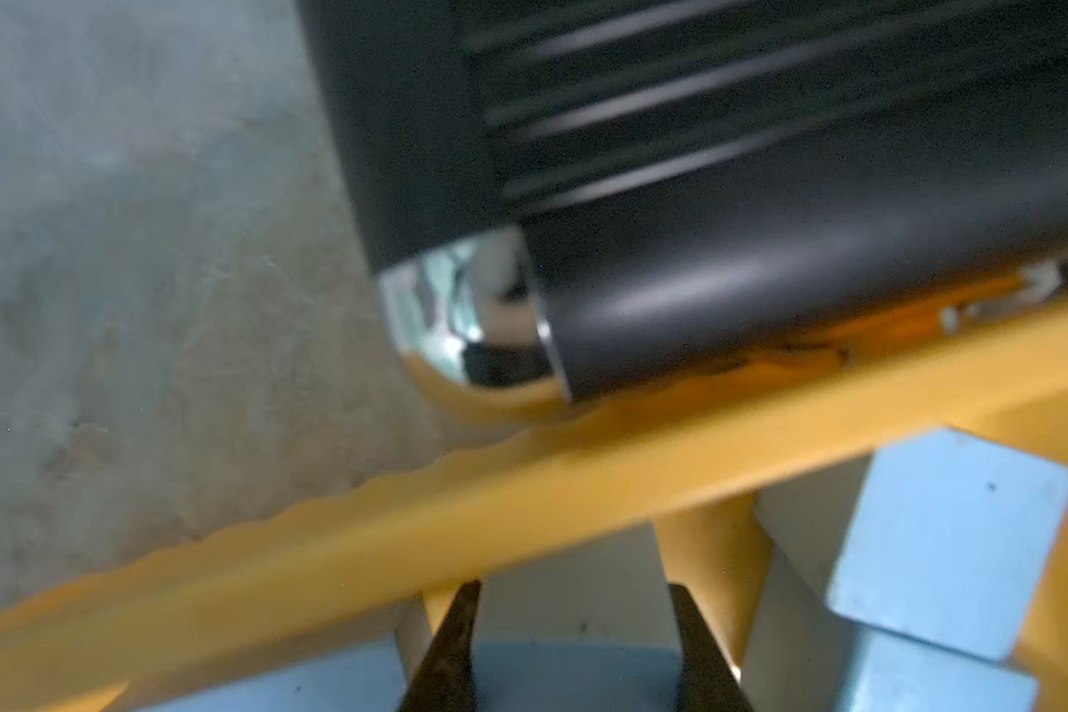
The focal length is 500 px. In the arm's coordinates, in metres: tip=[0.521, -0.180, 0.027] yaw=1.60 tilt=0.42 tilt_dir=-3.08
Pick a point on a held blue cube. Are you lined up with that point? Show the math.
Held blue cube: at (573, 695)
Going straight down, the gripper lands at: (568, 570)
Offset right in the picture ~ 0.001 m
Offset up in the picture ~ 0.009 m, after correcting for the viewing angle (in raw pixels, the point is below the landing spot)
Picture right, in the arm's axes = (cos(yaw), sin(yaw)) = (cos(1.60), sin(1.60)) = (-0.029, 1.000)
Picture up, in the arm's axes = (-sin(yaw), cos(yaw)) = (-1.000, -0.029)
Move = offset right * picture right + offset up * picture up = 0.001 * (-0.029, 1.000) + 0.009 * (-1.000, -0.029) = (-0.009, 0.001) m
Goal = tip + move = (0.521, -0.180) + (-0.009, 0.001) = (0.512, -0.179) m
Distance to move = sqrt((-0.009)**2 + 0.001**2) = 0.009 m
Lined up (within 0.02 m)? 0.009 < 0.02, so yes
